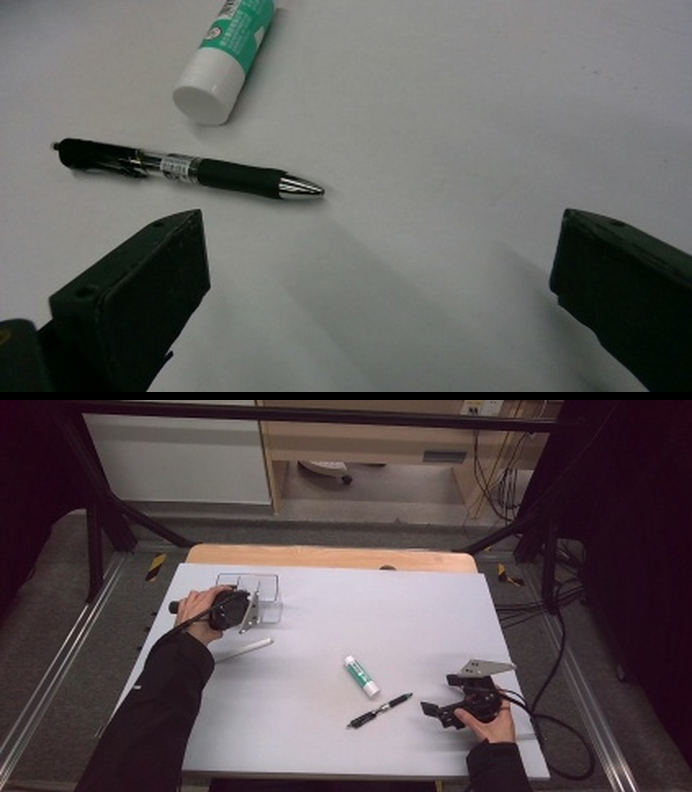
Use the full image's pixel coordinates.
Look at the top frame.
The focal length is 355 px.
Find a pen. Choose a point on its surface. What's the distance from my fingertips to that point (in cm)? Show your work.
Where the fingertips would meet: pixel (373, 222), depth ~ 11.2 cm
Pen: pixel (191, 172), depth ~ 14.7 cm
Ahead = object depth - fingertip depth = 14.7 - 11.2 = 3.5 cm
Right of the fingertips ~ -7.3 cm
Down from the fingertips ~ -1.8 cm
Straight-line distance = sqrt(ahead**2 + right**2 + down**2) = sqrt(3.5**2 + (-7.3)**2 + (-1.8)**2) = 8.3 cm
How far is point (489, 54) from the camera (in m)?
0.161
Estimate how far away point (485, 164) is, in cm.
13.3
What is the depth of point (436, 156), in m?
0.139
